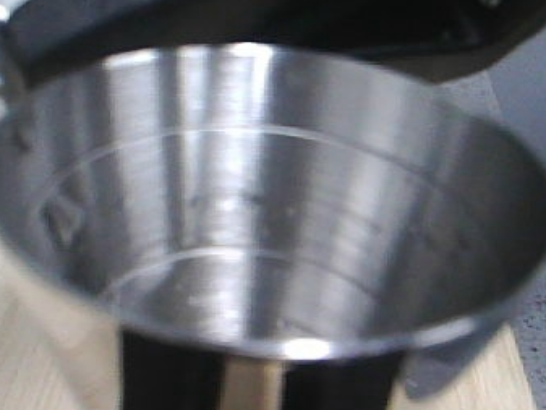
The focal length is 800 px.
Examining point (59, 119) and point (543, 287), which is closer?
point (59, 119)

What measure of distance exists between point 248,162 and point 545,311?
0.24 m

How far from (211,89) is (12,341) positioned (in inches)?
6.78

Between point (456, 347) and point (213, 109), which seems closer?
point (456, 347)

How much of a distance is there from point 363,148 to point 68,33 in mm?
37

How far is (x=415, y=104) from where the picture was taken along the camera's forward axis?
90 millimetres

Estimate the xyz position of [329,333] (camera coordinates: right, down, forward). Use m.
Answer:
(0.008, 0.018, 0.111)

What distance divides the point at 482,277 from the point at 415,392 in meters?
0.03

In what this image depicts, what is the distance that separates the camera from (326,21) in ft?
0.34

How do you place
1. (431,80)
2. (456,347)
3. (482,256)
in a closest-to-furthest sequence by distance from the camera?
(456,347)
(482,256)
(431,80)

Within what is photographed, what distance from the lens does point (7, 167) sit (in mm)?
74

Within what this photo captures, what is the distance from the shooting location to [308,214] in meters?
0.10

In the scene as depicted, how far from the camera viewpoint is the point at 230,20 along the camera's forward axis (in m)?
0.08

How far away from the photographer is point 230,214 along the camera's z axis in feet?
0.33

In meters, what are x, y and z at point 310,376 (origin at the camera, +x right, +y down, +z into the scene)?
(0.003, 0.012, 0.054)

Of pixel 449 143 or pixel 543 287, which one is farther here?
pixel 543 287

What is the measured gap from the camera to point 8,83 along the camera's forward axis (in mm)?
79

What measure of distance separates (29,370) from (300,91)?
166 millimetres

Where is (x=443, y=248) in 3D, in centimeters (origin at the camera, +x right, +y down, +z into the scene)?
(1.9, 0.5, 9.3)

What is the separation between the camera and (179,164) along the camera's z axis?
9.3 cm

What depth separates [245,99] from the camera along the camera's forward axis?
0.300ft

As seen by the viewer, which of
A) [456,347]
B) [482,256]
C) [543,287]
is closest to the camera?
[456,347]
